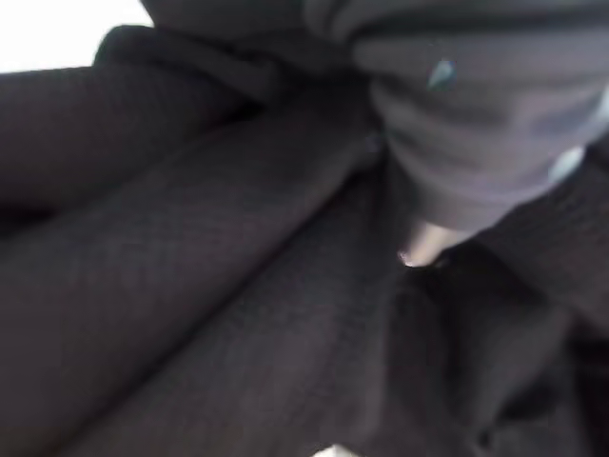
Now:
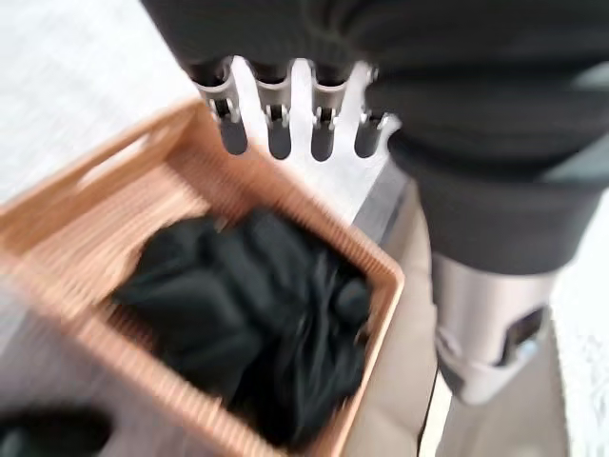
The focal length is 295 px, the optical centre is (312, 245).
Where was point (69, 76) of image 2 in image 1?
out of view
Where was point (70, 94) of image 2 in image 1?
out of view
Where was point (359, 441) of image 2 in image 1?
out of view
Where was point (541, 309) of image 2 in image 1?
moved
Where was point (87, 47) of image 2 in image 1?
out of view
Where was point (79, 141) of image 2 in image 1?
out of view
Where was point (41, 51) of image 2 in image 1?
out of view
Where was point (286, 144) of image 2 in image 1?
moved
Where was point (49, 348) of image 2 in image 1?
out of view
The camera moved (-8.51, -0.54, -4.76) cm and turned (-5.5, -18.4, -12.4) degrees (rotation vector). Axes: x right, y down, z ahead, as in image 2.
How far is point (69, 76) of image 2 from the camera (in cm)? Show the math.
Same point in image 1: out of view, so can't triangulate
Depth ≈ 56.7 cm
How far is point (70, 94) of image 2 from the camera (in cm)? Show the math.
Same point in image 1: out of view, so can't triangulate
Depth ≈ 55.5 cm
